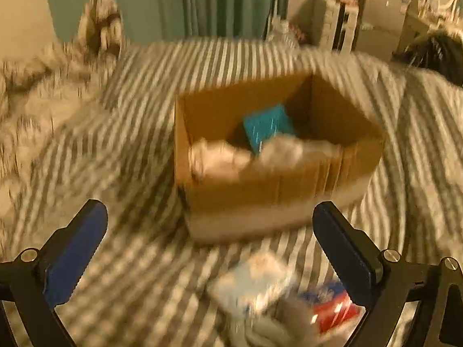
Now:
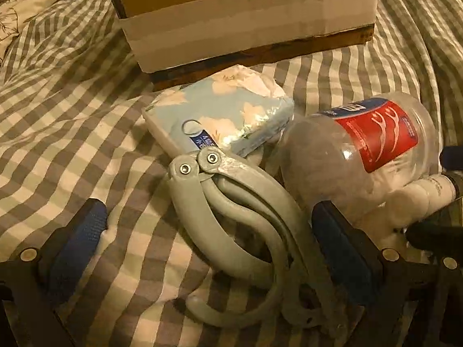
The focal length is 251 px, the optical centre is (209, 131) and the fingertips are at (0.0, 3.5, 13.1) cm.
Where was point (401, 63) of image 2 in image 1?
[379, 217]
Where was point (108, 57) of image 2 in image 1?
[154, 203]
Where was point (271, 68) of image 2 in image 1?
[284, 245]
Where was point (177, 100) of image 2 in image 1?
[229, 279]
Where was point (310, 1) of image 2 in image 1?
[320, 201]
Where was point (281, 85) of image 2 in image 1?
[288, 258]
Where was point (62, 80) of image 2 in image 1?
[118, 224]
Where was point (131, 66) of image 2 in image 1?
[176, 219]
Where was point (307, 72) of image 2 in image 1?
[307, 243]
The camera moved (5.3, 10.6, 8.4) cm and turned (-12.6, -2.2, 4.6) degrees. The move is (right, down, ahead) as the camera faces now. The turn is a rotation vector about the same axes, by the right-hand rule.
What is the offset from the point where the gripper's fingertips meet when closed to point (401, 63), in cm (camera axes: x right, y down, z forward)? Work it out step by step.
In image 1: (379, 217)
Lens distortion: too large to triangulate
Estimated depth ≈ 19.3 cm
Right of the camera ≈ 19.6 cm
Down from the camera ≈ -6.9 cm
From the fingertips = (right, down, depth) - fingertips = (19.6, -6.9, 19.3) - (0.0, 3.5, 13.1) = (19.6, -10.4, 6.2) cm
Would the fingertips close on that exact spot? no
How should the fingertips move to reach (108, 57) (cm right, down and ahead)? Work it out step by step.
In image 1: (154, 203)
Lens distortion: too large to triangulate
Estimated depth ≈ 24.4 cm
Right of the camera ≈ -10.8 cm
Down from the camera ≈ -7.9 cm
From the fingertips = (right, down, depth) - fingertips = (-10.8, -7.9, 24.4) - (0.0, 3.5, 13.1) = (-10.8, -11.4, 11.3) cm
Would the fingertips close on that exact spot? no
